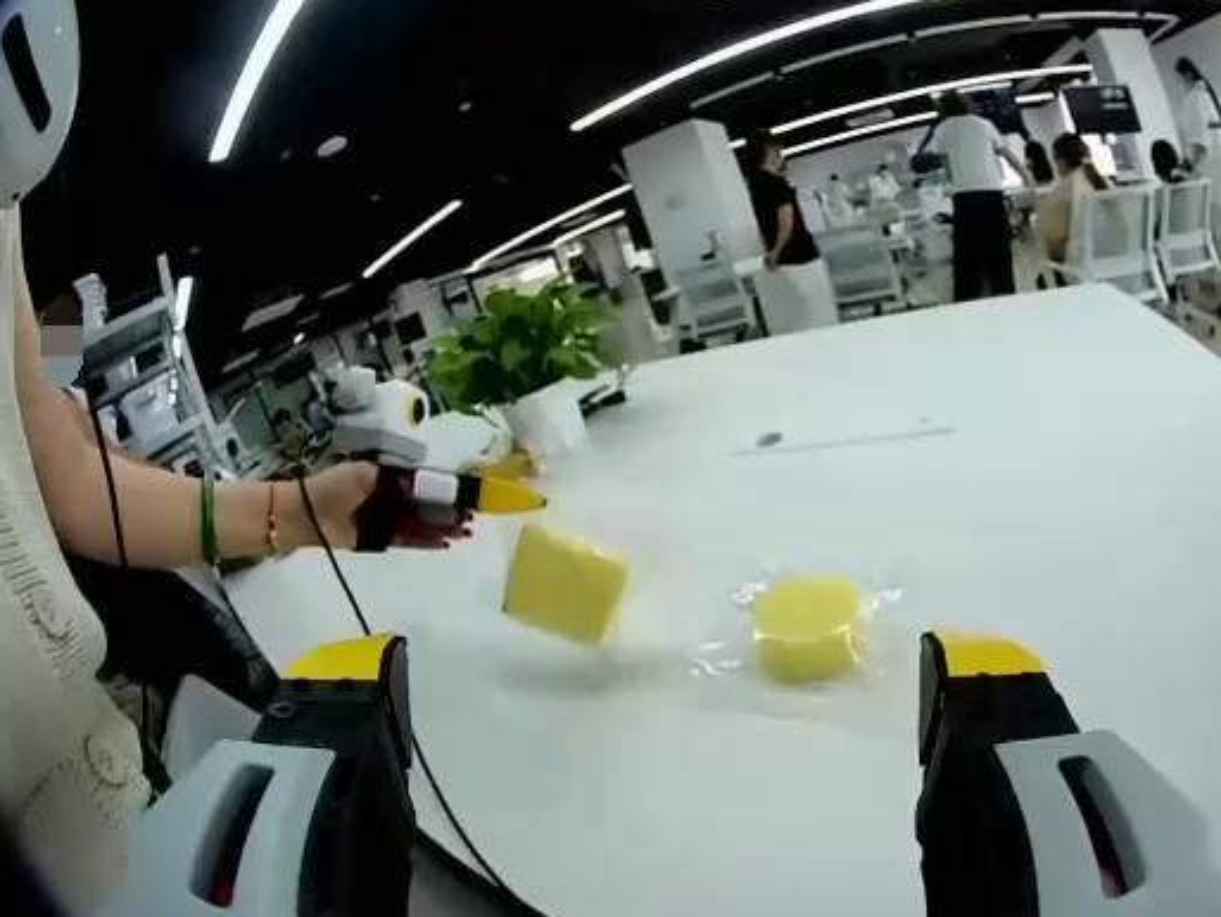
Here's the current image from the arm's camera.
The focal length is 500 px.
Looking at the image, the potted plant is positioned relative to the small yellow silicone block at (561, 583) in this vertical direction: up.
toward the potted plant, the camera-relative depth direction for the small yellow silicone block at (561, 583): farther
